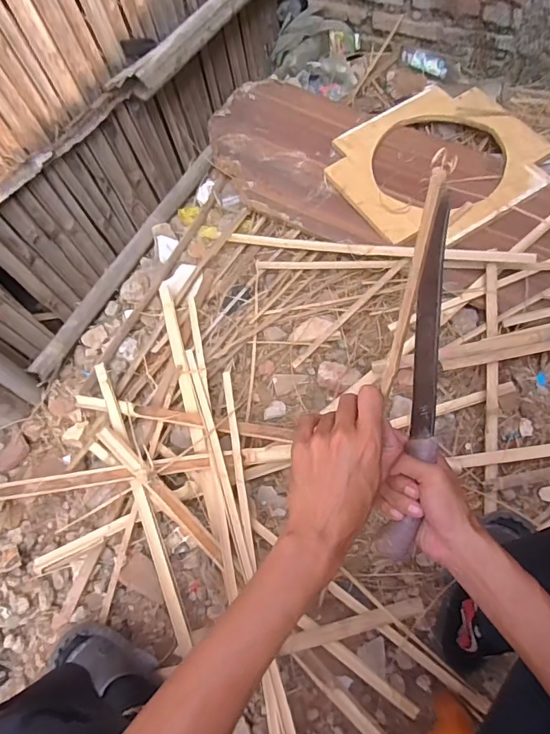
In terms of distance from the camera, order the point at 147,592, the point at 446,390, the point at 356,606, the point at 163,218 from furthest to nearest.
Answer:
the point at 163,218 → the point at 446,390 → the point at 147,592 → the point at 356,606

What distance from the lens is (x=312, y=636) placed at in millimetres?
778

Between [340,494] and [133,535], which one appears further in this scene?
[133,535]

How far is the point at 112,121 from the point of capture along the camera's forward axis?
111.3 cm

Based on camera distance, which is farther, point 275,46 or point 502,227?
point 275,46

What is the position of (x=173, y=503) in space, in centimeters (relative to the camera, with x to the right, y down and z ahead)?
(-19.1, 26.6, 89.7)

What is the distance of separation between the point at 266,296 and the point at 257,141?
1.592ft

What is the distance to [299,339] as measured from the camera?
1.067 m

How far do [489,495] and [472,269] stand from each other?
48.7cm

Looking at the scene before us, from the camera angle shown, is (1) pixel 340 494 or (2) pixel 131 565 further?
(2) pixel 131 565

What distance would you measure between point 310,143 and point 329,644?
1.189 m

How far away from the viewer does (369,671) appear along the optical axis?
75.1cm

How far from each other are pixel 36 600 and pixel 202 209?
3.278 ft

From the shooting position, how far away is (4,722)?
1.228 ft

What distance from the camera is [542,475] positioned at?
0.838m

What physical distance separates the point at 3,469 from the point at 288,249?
2.650 ft

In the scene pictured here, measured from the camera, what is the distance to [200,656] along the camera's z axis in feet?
1.121

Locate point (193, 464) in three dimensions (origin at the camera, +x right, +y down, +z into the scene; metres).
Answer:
(-0.159, 0.202, 0.942)

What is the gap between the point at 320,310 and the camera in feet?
3.616

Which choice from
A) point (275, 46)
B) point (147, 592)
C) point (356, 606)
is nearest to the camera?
point (356, 606)

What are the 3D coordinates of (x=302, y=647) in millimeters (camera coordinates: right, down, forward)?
(49, 484, 771)

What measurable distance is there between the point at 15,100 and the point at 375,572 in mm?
1092

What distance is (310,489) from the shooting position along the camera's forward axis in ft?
1.273
